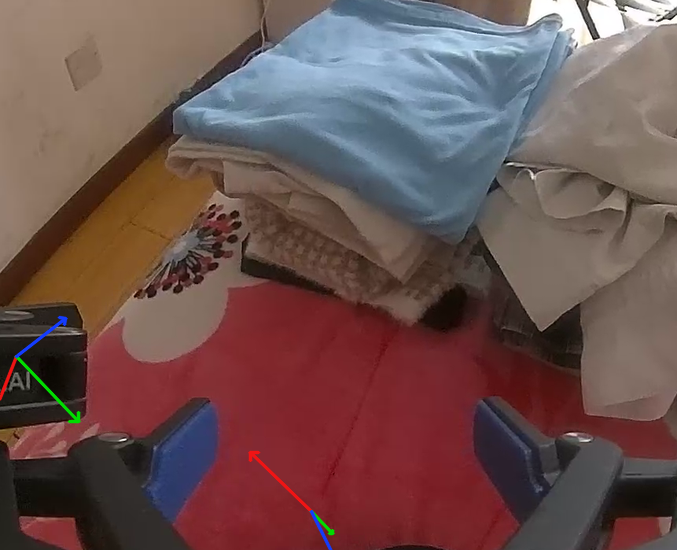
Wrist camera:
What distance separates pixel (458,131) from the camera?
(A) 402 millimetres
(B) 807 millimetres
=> A
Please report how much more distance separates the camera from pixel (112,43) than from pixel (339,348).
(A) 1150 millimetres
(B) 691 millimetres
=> B
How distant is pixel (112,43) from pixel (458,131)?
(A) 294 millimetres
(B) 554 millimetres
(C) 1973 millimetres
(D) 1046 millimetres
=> D
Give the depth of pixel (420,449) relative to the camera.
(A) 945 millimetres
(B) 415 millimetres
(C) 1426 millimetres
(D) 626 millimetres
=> B
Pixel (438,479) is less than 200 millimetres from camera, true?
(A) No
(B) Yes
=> A
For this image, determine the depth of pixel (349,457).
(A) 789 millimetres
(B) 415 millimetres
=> B
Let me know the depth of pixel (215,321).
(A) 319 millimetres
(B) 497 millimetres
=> B
